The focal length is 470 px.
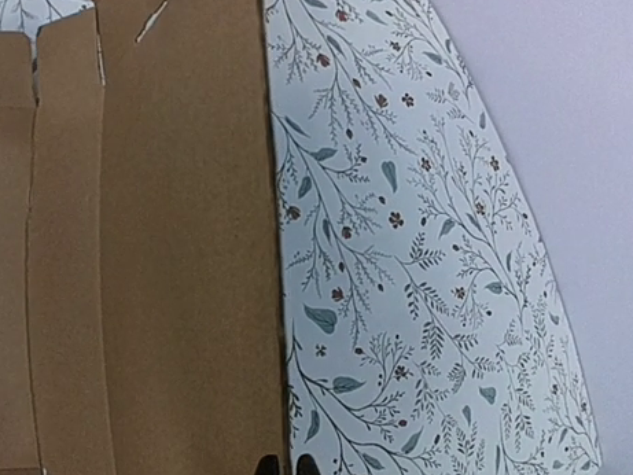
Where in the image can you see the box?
(181, 250)

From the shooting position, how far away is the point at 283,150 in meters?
0.395

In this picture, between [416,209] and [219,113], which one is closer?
[219,113]

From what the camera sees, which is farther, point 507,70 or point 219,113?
point 507,70

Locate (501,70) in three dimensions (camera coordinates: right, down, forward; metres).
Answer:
(0.235, -0.207, 0.534)

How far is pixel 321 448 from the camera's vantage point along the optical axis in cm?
35.7

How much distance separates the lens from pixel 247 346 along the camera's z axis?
0.381 feet

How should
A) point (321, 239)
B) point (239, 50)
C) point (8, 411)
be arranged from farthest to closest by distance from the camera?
point (321, 239), point (8, 411), point (239, 50)

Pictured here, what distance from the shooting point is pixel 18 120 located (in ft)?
0.857

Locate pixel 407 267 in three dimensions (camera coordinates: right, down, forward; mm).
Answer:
(86, 28, 440)

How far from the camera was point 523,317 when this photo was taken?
522 mm

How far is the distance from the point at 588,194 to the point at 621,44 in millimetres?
182

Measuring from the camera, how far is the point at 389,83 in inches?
19.01

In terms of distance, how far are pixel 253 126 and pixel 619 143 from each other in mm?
495

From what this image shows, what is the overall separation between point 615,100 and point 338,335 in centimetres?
39.5

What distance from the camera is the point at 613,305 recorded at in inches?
20.32

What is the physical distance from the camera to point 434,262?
18.09 inches

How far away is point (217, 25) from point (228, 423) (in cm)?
12.1
